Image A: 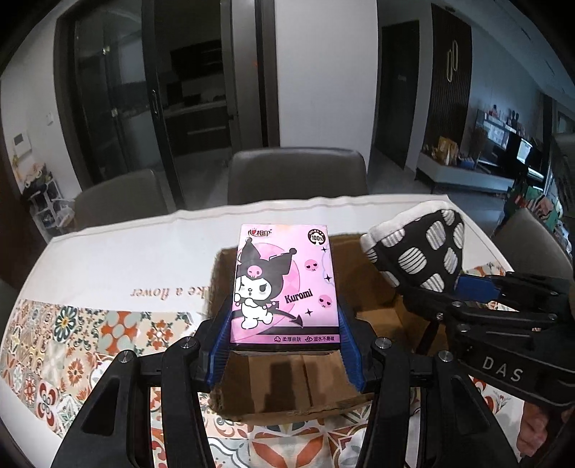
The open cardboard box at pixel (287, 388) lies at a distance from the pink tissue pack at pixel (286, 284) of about 20 cm.
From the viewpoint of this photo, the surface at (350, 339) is 8 cm away.
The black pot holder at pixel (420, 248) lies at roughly 12 cm from the camera.
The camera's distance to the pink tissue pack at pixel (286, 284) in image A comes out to 10 cm.
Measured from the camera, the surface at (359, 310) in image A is 30 cm away.
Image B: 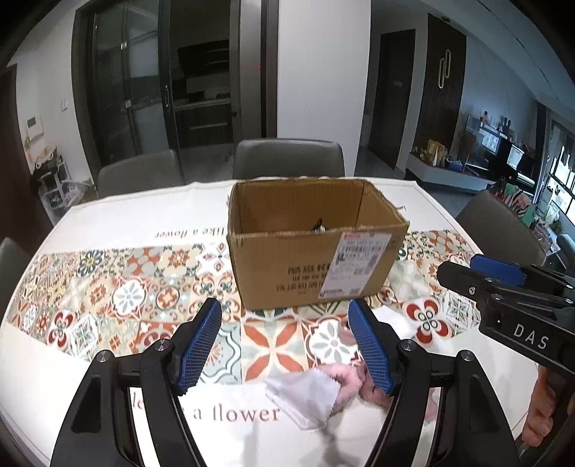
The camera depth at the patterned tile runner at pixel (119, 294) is 34 cm.
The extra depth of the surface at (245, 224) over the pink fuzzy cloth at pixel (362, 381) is 18 cm.
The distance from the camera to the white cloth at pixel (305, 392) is 20 cm.
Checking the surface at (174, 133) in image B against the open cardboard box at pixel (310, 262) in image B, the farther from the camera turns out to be the surface at (174, 133) in image B.
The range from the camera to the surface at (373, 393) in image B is 21 cm.
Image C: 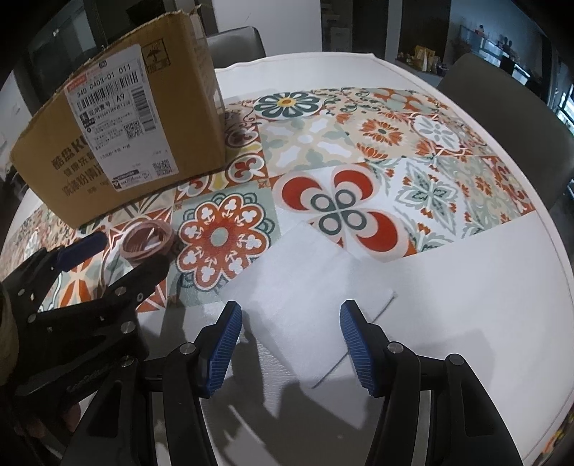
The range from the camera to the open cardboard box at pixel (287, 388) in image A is 22 cm.
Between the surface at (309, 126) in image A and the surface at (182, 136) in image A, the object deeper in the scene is the surface at (182, 136) in image A.
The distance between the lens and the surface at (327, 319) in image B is 33 cm.
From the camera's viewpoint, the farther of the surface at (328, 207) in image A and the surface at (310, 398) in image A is the surface at (328, 207) in image A.
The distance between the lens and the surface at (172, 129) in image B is 126 cm.
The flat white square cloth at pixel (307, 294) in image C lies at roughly 13 cm from the camera.
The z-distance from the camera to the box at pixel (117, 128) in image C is 12 cm.
